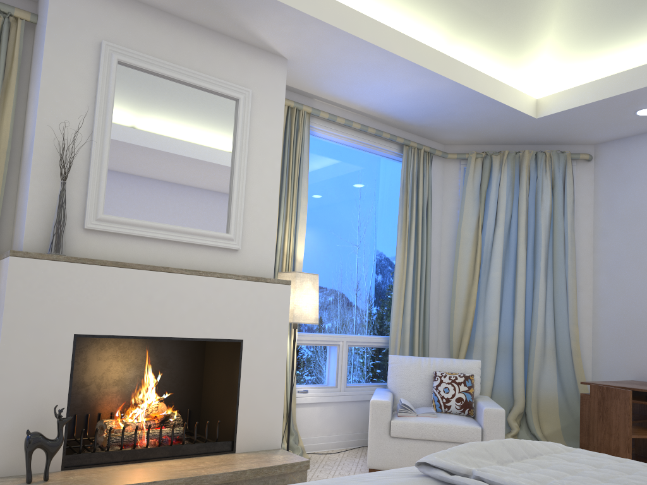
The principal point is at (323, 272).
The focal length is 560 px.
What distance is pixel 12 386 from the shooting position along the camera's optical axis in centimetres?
240

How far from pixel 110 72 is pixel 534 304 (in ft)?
11.4

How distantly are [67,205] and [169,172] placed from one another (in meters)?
0.54

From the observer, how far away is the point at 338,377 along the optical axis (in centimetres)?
408

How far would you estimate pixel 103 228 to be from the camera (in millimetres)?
2717

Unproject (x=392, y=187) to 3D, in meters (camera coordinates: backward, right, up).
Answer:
(-4.58, 0.56, 0.69)

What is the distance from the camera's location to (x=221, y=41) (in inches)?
125

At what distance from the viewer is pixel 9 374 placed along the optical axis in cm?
239

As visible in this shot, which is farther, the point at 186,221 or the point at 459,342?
the point at 459,342

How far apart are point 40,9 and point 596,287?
4.27 m

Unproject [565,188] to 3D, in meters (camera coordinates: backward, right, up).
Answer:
(-4.57, 1.98, 0.69)

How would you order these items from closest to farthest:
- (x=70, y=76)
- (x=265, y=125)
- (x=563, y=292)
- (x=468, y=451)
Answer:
(x=468, y=451) < (x=70, y=76) < (x=265, y=125) < (x=563, y=292)

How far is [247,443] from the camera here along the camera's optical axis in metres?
3.06

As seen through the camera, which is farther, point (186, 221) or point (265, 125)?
point (265, 125)

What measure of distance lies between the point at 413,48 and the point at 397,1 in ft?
0.92

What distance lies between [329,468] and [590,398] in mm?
1689

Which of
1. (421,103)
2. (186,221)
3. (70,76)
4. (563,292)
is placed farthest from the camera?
(563,292)

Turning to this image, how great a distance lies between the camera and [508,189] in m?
4.62

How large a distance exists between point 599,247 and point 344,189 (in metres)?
2.13

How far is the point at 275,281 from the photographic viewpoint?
10.5 feet

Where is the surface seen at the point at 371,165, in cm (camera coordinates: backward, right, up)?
(-445, 38, 85)

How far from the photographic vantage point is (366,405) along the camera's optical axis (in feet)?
13.8

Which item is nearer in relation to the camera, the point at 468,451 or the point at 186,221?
the point at 468,451
